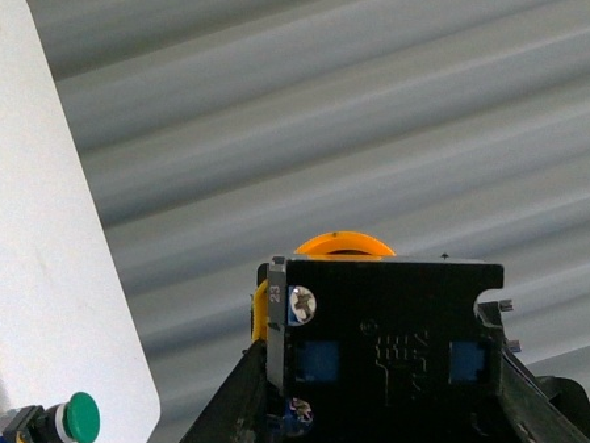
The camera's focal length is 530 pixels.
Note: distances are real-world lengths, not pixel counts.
<question>How long would a straight line from the point at [448, 331] to the point at [574, 46] be? Answer in a sentence.</question>
<answer>They're about 38.0 inches apart.</answer>
<question>depth of the point at [212, 101]
Tell me briefly.</question>
<answer>34.1 inches, roughly.</answer>
<question>How much distance separates the camera from the point at [559, 112]? Tell me briefly.</question>
<answer>Approximately 34.5 inches.</answer>
<question>Let me know whether the point at [298, 314] is farther from the camera than 2 inches. Yes or no?</question>
<answer>yes</answer>
<question>How much distance lies between the point at [212, 101] and the point at [521, 133], point to point? Tell me briefly.</question>
<answer>About 20.3 inches, straight-line.</answer>
